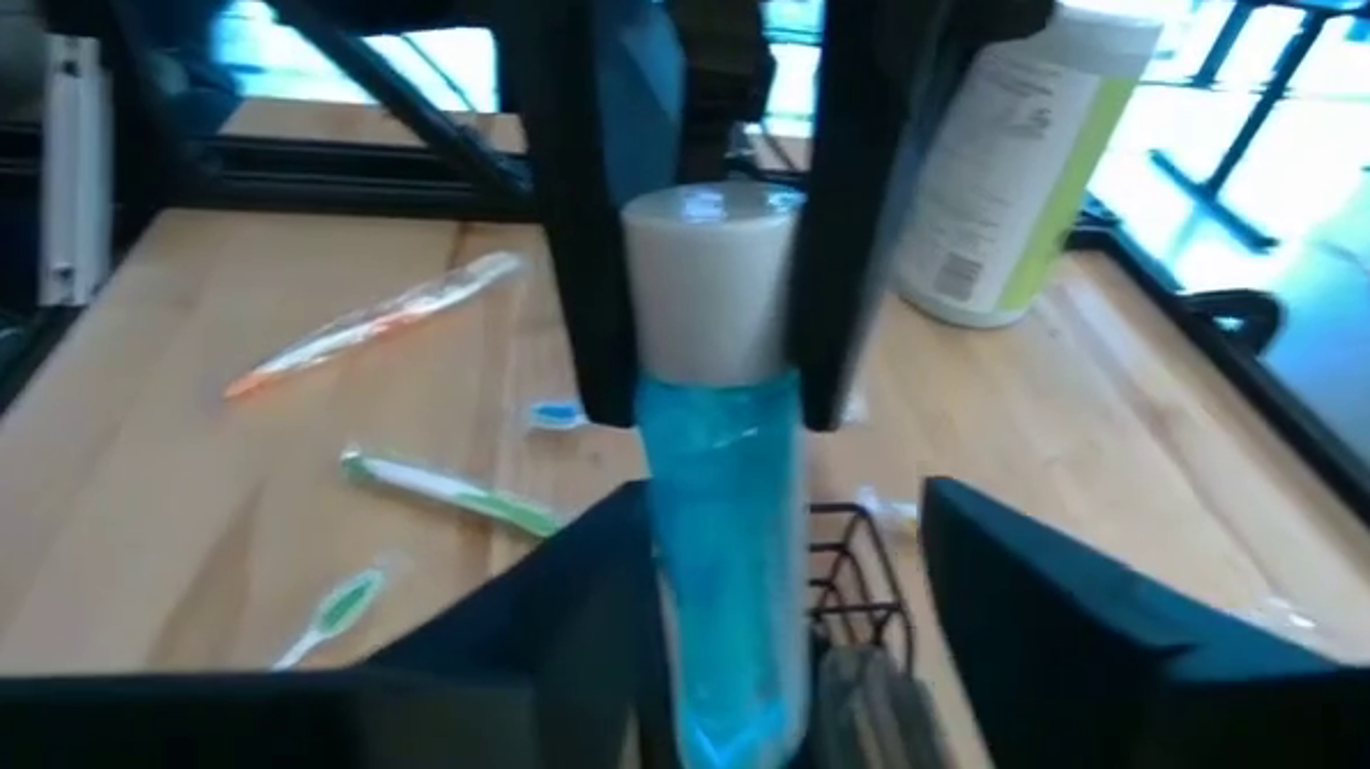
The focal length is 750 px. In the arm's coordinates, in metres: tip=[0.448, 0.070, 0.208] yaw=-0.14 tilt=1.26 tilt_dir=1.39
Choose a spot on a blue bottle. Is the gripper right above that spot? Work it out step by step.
Blue bottle: at (721, 542)
Where the gripper would land: (800, 503)
Gap right in the picture ≈ -0.012 m
Gap up in the picture ≈ -0.013 m
Picture right, in the arm's axes = (cos(yaw), sin(yaw)) = (cos(-0.14), sin(-0.14)) = (0.990, -0.140)
Picture up, in the arm's axes = (-sin(yaw), cos(yaw)) = (0.140, 0.990)
Move = gap right × picture right + gap up × picture up = -0.012 × (0.990, -0.140) + (-0.013) × (0.140, 0.990) = (-0.014, -0.011) m
Goal = tip + move = (0.448, 0.070) + (-0.014, -0.011) = (0.434, 0.059) m
Distance to move = √((-0.014)² + (-0.011)²) = 0.018 m
Lined up (within 0.02 m)? 0.018 < 0.02, so yes
